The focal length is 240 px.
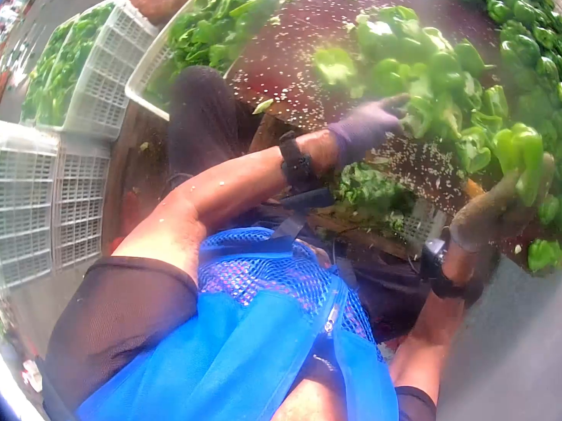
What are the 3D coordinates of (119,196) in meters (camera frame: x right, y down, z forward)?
(-0.612, -0.041, 0.738)

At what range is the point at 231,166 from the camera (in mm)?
279

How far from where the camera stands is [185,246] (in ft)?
0.757

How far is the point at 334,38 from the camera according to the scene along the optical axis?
403 millimetres

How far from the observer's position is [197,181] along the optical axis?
0.278 metres

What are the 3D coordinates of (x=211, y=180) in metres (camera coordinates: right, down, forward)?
(-0.084, -0.035, 0.276)

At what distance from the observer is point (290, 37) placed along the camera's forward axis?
41.4cm

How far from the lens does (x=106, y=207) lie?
2.339 feet

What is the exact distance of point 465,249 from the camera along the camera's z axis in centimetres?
21.6

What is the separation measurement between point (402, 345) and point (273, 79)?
554 mm

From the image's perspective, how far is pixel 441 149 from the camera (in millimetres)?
400

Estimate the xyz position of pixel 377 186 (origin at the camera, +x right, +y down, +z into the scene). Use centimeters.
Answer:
(30.7, -7.6, 71.3)

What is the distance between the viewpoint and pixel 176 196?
0.268m

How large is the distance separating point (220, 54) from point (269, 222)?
0.504 m

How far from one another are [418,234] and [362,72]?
46.6 cm
